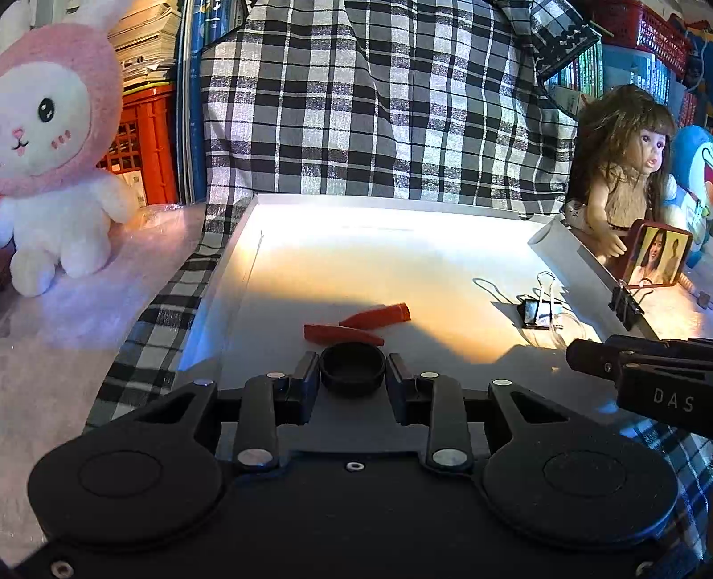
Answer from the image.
(1) What's the depth of the surface at column 303, row 173 in this frame (centimeters)? No need to be exact.
Solution: 28
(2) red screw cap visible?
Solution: No
(3) Locate a round black plastic cap with one point.
Solution: column 352, row 364
(4) Estimate depth: the surface at column 106, row 228. Give it in centimeters. No need to be exact.
Solution: 24
